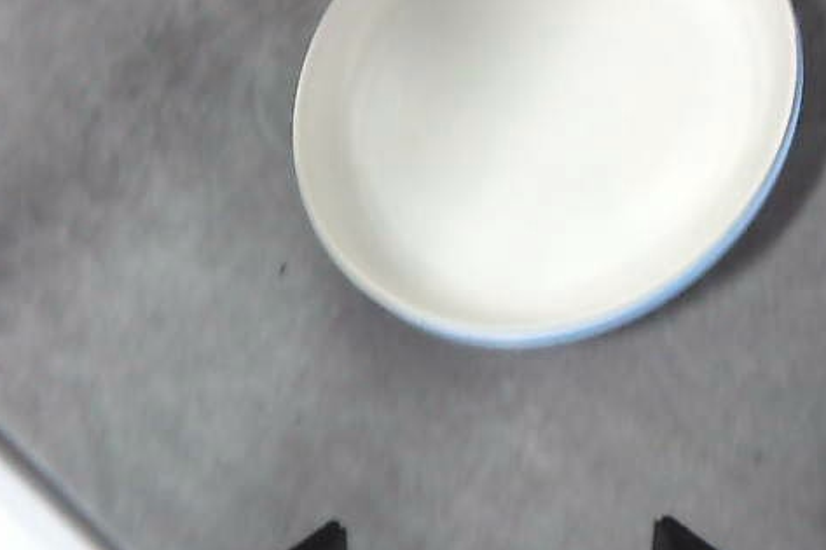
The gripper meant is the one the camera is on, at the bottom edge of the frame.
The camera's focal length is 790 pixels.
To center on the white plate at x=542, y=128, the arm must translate right.
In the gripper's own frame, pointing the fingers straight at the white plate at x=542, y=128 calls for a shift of 19 mm right and 42 mm up.
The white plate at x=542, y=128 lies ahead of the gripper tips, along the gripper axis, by 241 mm.
